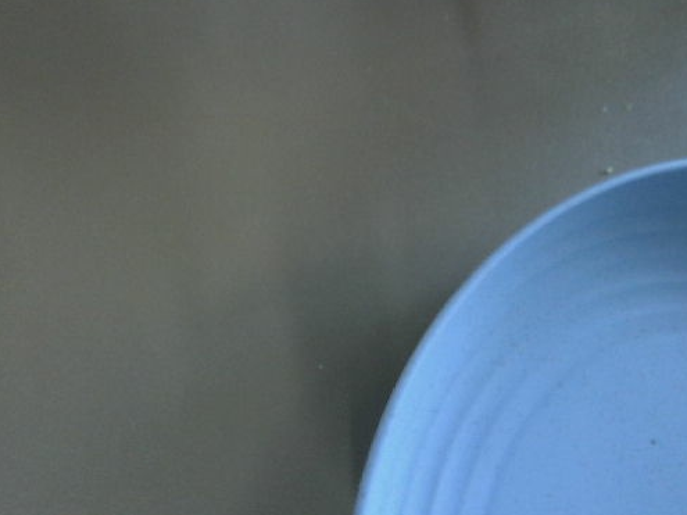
camera-to-pixel (114, 13) distance (centimetres): 18.6
camera-to-pixel (99, 411) distance (centimetres): 17.4
camera-to-pixel (89, 117) distance (centimetres): 18.2
camera-to-pixel (168, 82) distance (centimetres): 18.6
